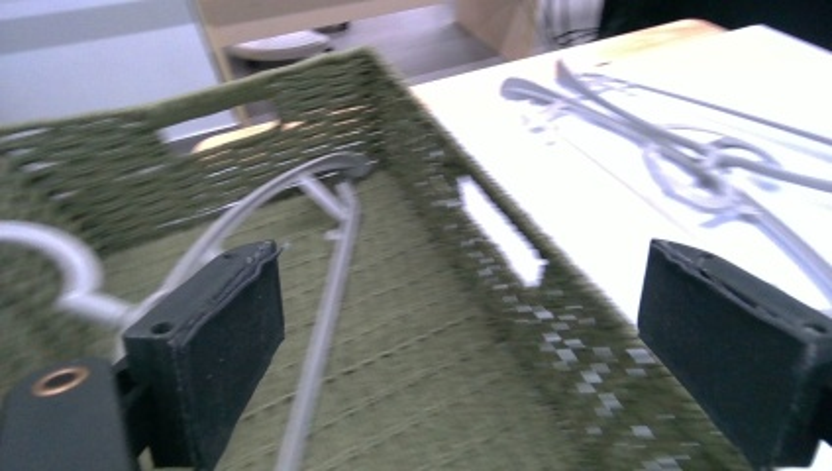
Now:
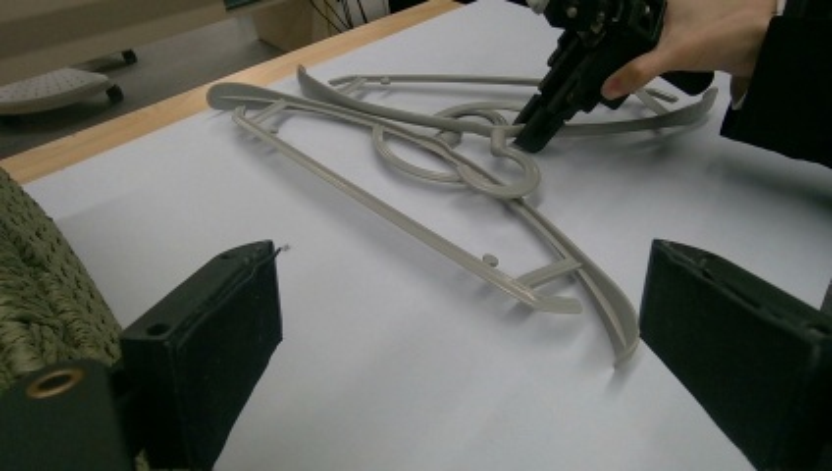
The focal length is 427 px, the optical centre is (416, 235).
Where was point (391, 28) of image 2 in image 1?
[643, 43]
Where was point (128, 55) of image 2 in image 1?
[345, 24]
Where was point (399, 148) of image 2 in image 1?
[668, 163]
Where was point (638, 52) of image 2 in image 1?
out of view
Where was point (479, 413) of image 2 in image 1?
hidden
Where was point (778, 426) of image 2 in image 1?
on the gripper
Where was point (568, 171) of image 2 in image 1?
out of view
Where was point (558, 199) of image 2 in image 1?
out of view
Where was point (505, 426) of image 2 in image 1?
hidden
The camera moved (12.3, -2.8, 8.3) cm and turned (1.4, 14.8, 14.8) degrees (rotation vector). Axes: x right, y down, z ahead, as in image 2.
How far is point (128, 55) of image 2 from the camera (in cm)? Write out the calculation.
Same point in image 1: (345, 24)
Lens distortion: small
Without the rotation = (345, 24) rotated by (-1.4, -14.8, -14.8) degrees = (169, 59)
Disparity in x = 169 - 128 = 41 px
Pixels from centre = 169 - 416 = -247 px
Depth = (focal length × move right - pixels from centre × move ahead) / disparity = (427 × 12.3 - (-247) × 8.3) / 41 = (5252.1 - (-2050.1)) / 41 = 7302.2 / 41 = 178.1 cm
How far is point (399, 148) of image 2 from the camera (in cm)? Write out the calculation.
Same point in image 1: (668, 163)
Lens distortion: small
Without the rotation = (668, 163) rotated by (-1.4, -14.8, -14.8) degrees = (515, 138)
Disparity in x = 515 - 399 = 116 px
Pixels from centre = 515 - 416 = 99 px
Depth = (focal length × move right - pixels from centre × move ahead) / disparity = (427 × 12.3 - 99 × 8.3) / 116 = (5252.1 - 821.7) / 116 = 4430.4 / 116 = 38.2 cm
